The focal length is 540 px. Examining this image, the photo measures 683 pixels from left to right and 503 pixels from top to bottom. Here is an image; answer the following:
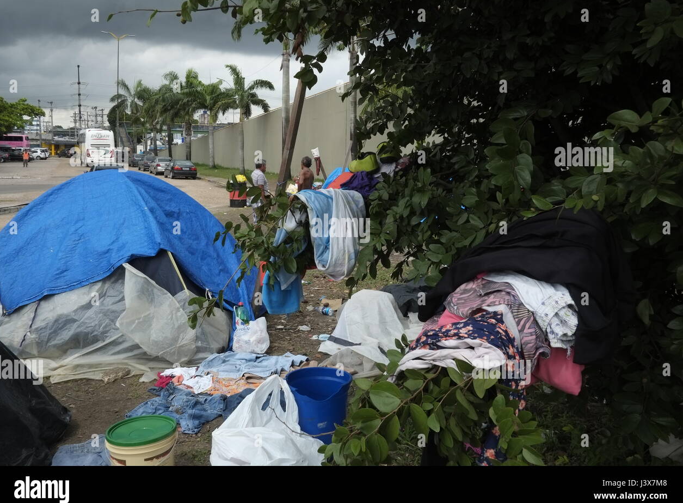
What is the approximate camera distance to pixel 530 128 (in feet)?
6.98

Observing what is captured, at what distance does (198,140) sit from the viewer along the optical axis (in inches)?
1880

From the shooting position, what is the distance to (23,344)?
5.23m

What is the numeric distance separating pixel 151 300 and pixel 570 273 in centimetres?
443

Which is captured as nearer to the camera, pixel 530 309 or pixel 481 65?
pixel 530 309

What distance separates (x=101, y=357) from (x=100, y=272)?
33.4 inches

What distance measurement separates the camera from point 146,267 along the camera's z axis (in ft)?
18.4

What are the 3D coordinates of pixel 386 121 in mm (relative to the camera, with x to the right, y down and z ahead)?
(273, -784, 3246)

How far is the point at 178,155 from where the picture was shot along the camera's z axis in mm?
52707

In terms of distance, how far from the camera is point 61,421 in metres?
4.09

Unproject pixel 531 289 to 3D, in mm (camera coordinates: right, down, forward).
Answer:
(676, 135, 1901)

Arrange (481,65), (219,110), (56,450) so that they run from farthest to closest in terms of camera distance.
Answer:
(219,110), (56,450), (481,65)

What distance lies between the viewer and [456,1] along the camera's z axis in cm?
275

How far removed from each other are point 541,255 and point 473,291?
11.3 inches

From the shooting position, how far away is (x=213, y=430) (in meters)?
4.23

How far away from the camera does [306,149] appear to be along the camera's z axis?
2594 cm

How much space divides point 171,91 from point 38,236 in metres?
38.0

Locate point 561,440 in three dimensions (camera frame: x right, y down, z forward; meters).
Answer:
(1.56, 1.34, 3.79)

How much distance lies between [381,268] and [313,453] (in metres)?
4.99

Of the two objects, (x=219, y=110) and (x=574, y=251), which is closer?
(x=574, y=251)

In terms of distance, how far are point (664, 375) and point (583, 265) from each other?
2.42 feet

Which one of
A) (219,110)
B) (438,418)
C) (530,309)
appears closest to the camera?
(438,418)

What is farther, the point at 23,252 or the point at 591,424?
the point at 23,252
